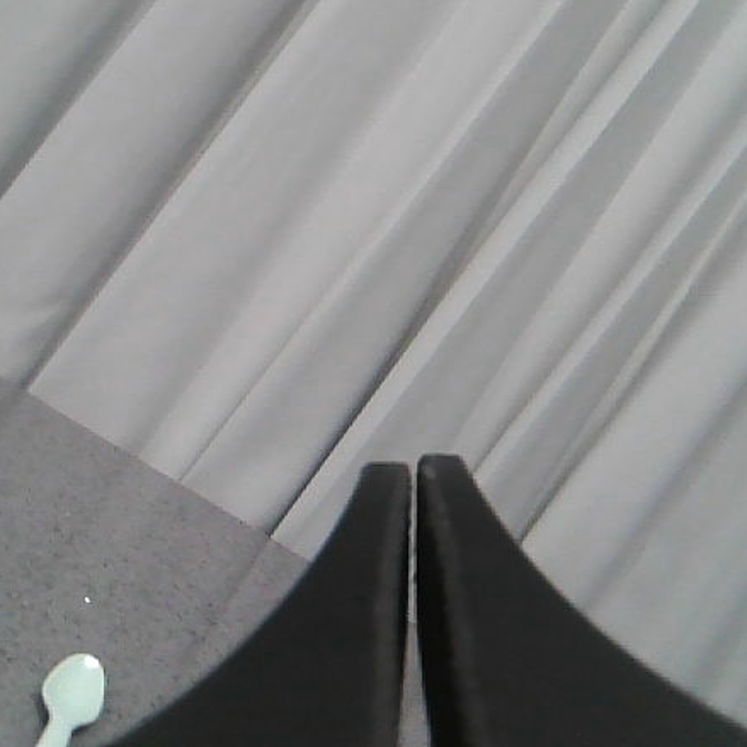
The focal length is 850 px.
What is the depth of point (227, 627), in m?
0.640
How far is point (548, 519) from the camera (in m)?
0.898
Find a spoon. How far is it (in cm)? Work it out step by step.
Pixel: (74, 688)
Endpoints: (43, 698), (100, 704)
Apparent span = √((100 − 43)² + (704 − 698)²) = 57 px
Physical span ≈ 3.1 cm
Depth = focal length × physical span ÷ apparent span = 850 × 3.1 ÷ 57 = 46.2 cm
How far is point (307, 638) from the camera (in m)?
0.075
